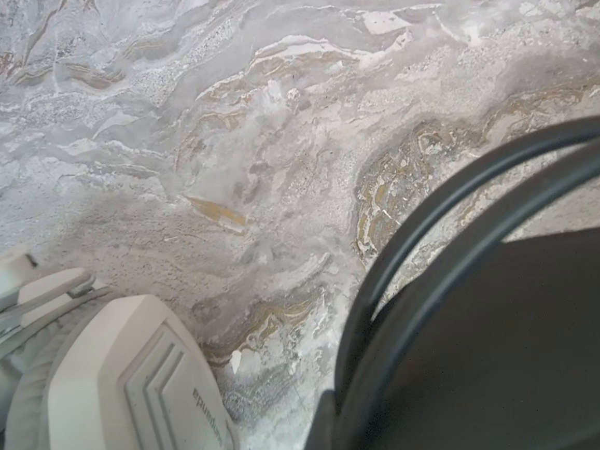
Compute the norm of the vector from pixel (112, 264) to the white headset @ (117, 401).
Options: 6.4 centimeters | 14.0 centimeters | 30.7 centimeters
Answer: 14.0 centimeters
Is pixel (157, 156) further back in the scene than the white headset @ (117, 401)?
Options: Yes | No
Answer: Yes
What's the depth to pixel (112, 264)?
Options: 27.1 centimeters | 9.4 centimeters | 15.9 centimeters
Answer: 27.1 centimeters
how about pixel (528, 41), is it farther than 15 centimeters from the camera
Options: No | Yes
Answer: Yes
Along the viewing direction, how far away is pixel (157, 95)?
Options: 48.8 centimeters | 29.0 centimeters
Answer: 29.0 centimeters
